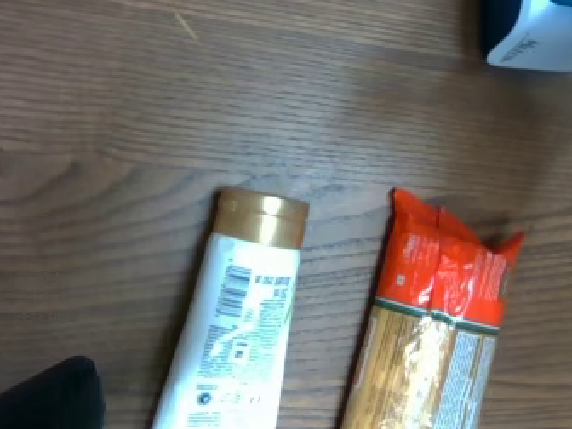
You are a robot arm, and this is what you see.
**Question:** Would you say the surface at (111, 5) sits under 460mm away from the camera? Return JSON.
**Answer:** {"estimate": true}

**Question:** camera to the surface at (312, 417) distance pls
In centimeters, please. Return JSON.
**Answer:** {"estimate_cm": 34.0}

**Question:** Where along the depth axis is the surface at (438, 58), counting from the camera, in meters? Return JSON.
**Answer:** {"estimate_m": 0.357}

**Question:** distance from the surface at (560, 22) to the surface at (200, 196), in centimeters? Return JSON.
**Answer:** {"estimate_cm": 23.8}

